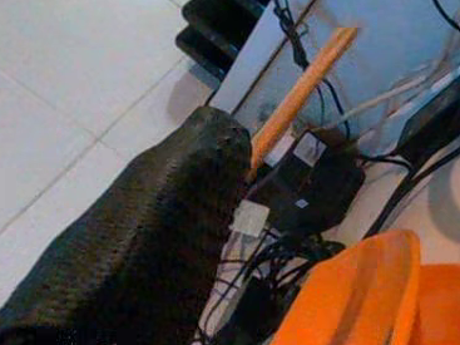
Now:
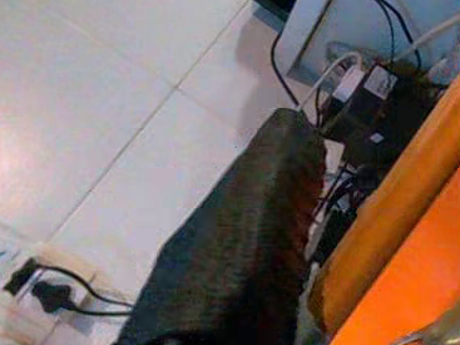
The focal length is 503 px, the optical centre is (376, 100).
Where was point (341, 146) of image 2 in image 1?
[266, 209]
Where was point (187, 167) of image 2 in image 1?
hidden
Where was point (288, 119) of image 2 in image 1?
on the gripper
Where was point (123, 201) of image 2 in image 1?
[24, 258]
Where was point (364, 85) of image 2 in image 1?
[293, 151]
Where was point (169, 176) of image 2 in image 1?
hidden
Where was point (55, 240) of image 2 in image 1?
out of view
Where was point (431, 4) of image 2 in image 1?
[362, 81]
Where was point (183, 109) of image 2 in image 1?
[104, 162]
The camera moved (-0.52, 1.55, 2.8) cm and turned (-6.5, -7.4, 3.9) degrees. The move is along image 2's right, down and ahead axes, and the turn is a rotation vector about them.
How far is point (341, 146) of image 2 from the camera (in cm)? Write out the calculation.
Match in image 1: (266, 209)
Lens distortion: small
Corrected for the turn = (266, 209) rotated by (6.5, 7.4, -3.9) degrees = (339, 154)
Shift in y = 154 - 146 = 8 px, too small to triangulate
Depth by eye: about 66.3 cm
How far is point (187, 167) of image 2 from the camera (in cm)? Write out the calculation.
Match in image 1: hidden, so can't triangulate
Depth by eye: about 74.3 cm
